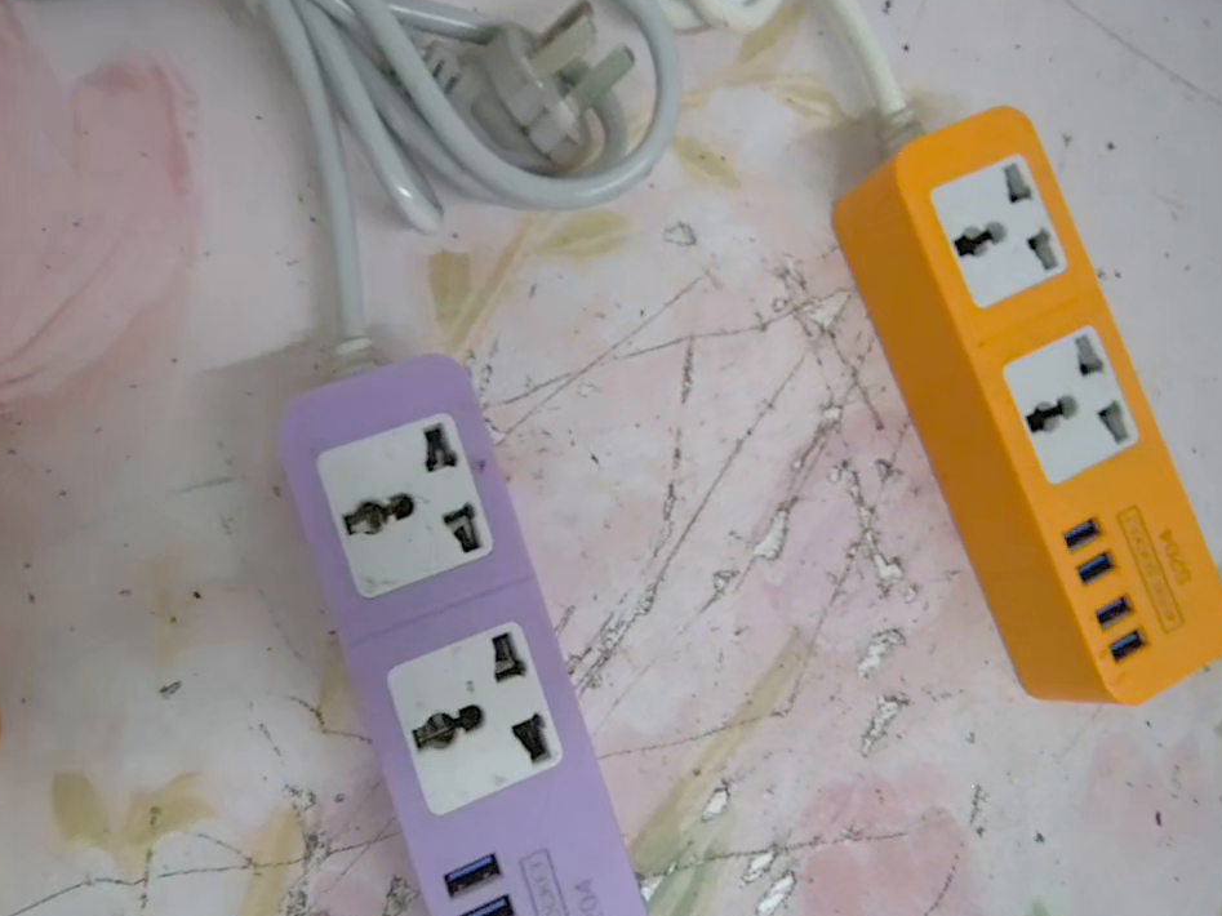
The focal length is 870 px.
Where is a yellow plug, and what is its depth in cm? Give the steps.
Location: (971, 265)
Endpoints: (919, 140), (1149, 697)
Size in pixels = √((1149 - 919)² + (697 - 140)²) = 603 px
Actual size ≈ 15.7 cm
Distance from the camera = focal length · actual size / size in pixels = 870 · 15.7 / 603 = 22.7 cm
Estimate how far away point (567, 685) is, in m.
0.21
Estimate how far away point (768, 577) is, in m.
0.25
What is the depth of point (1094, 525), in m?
0.24
